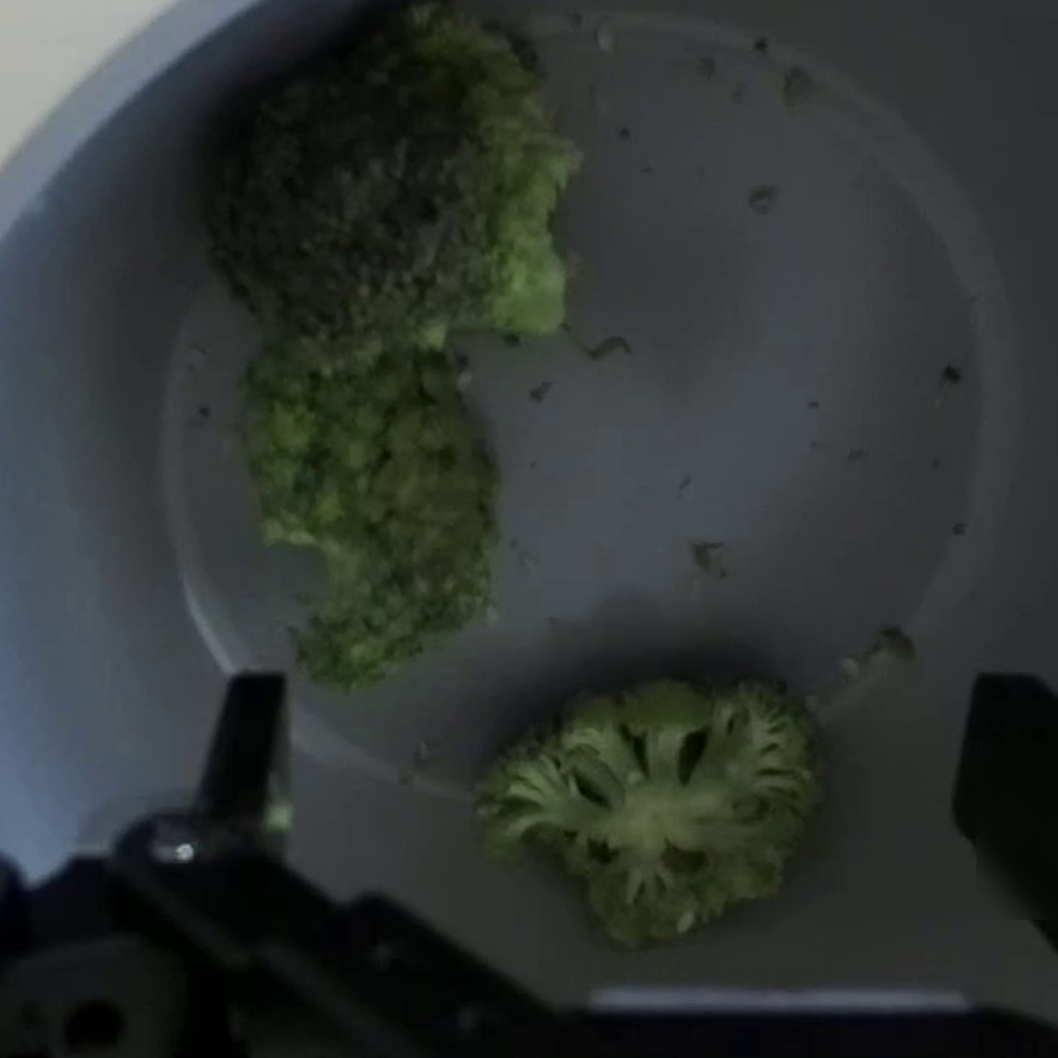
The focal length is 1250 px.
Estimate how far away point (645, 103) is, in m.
0.218
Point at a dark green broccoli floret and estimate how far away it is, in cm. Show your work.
Pixel: (654, 792)
Endpoints: (496, 853), (818, 769)
Apparent size = √((818 − 496)² + (853 − 769)²) = 333 px
Real size ≈ 6.6 cm
Distance = focal length × real size ÷ apparent size = 1250 × 6.6 ÷ 333 = 24.8 cm
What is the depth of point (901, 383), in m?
0.238
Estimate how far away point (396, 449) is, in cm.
20.7
